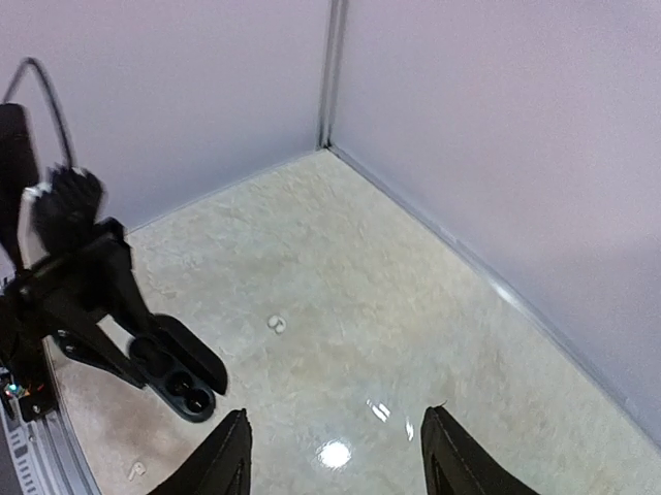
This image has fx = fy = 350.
Quick one: point column 588, row 85 or point column 403, row 165, which is farther out from the camera?
Answer:
point column 403, row 165
quick q: point column 253, row 99 under 17 in from the cam? (Y/N)
Answer:
N
Next, the distance between point column 200, row 193 and point column 416, row 136. In inches, please. Digits only.
Answer:
18.3
Identify the one closer to the camera: point column 436, row 345 or point column 142, row 375.
Answer:
point column 142, row 375
